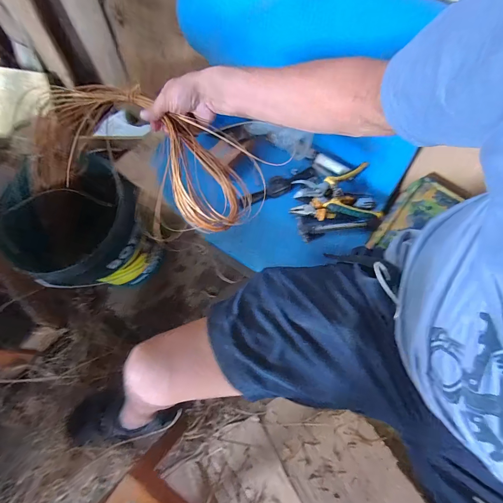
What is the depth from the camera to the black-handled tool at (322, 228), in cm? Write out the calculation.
Opposite edges: (298, 226), (376, 228)
Actual size across the line of sight: about 16.9 cm
Size in the image = sqrt((376 - 298)^2 + (228 - 226)^2) = 78 px
Focal length: about 290 px
Distance = focal length * actual size / size in the image = 290 * 16.9 / 78 = 62.8 cm
